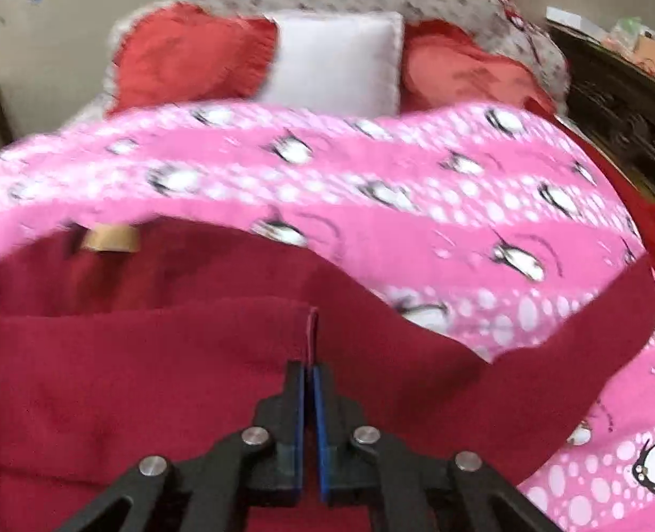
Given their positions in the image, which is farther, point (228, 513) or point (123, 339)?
point (123, 339)

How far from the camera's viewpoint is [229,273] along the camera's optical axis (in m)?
0.196

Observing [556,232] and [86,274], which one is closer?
[86,274]

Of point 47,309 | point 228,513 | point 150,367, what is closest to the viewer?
point 228,513

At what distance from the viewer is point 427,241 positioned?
0.758 feet

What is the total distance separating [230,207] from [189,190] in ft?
0.150

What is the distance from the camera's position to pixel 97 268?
0.627 feet

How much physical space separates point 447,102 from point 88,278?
27.88 inches

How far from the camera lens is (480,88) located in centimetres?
58.0

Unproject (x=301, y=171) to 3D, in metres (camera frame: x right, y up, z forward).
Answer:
(-0.023, 0.087, 0.292)

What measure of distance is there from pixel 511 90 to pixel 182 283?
2.445 feet

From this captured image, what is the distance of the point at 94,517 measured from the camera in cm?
3.8

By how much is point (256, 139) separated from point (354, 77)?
1.259ft

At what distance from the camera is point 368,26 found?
57.6cm

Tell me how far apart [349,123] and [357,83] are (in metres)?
0.295

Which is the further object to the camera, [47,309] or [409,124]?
[409,124]

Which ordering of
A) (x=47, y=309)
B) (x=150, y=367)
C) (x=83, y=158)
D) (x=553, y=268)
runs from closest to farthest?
(x=150, y=367) → (x=47, y=309) → (x=553, y=268) → (x=83, y=158)

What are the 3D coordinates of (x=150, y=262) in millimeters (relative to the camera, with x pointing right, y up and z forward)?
(-118, 3, 197)

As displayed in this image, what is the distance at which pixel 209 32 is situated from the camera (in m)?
0.525

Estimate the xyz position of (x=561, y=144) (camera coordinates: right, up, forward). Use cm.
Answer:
(32.0, 16.9, 33.6)

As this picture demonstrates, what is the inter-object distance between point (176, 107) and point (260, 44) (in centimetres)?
30.8

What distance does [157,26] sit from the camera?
549 millimetres

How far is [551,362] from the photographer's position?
0.504ft
